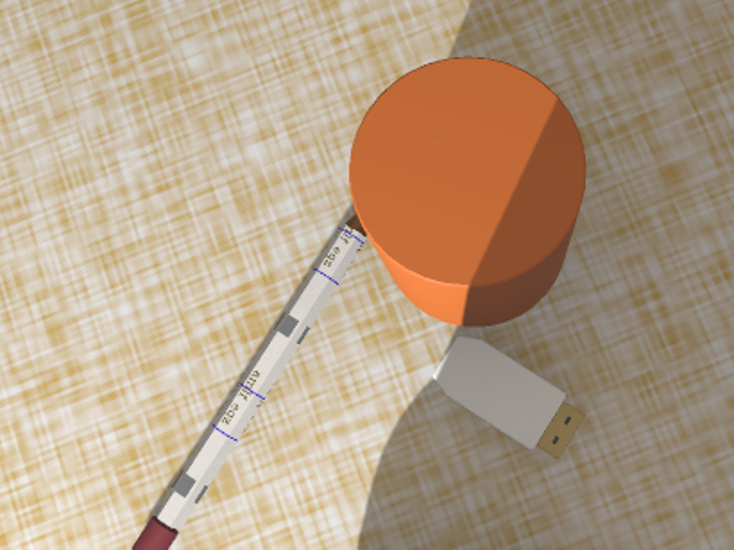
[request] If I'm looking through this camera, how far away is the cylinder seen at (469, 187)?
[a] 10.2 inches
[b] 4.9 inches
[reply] a
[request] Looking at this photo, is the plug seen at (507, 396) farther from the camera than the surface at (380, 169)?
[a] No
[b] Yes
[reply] b
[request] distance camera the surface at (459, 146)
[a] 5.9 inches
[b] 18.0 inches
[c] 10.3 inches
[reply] c
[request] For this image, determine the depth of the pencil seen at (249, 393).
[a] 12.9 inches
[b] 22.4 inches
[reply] a
